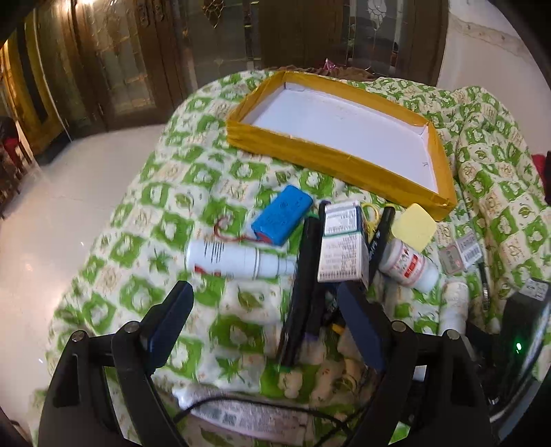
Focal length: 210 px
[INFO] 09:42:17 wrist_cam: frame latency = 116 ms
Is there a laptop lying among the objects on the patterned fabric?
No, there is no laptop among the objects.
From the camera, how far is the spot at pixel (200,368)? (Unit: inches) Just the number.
5.2
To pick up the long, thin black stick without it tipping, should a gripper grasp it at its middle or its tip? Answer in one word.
Middle
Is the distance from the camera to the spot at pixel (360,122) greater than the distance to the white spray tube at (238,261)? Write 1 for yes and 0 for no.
1
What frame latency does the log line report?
116 ms
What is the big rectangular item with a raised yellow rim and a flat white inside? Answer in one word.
Tray
